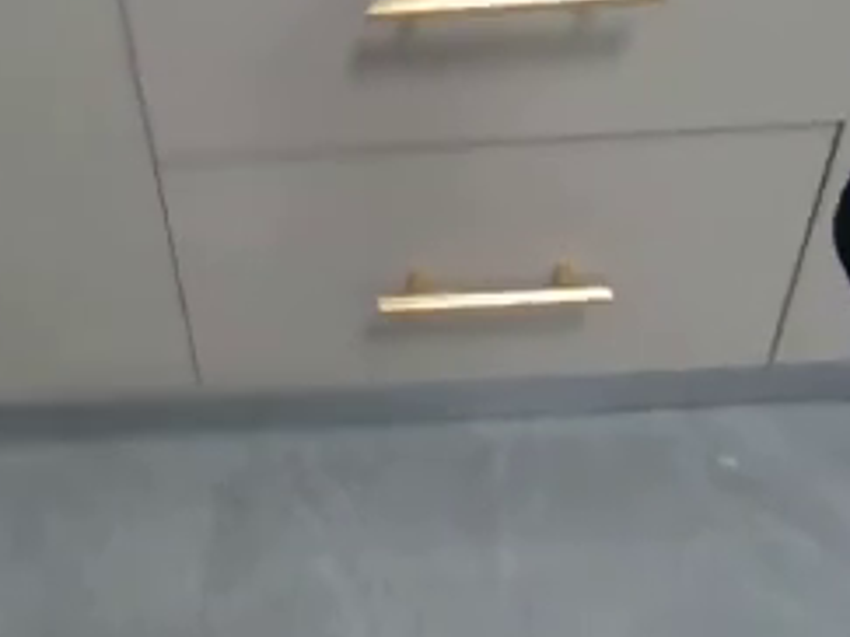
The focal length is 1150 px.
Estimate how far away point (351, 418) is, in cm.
90.3
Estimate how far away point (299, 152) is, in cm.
68.0
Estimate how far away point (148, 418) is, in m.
0.910
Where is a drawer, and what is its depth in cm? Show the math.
Position in the image: (673, 215)
Endpoints: (184, 278), (799, 245)
Size in pixels = √((799 - 184)² + (278 - 245)²) = 616 px
Actual size ≈ 40.6 cm
Distance = focal length · actual size / size in pixels = 1150 · 40.6 / 616 = 75.8 cm
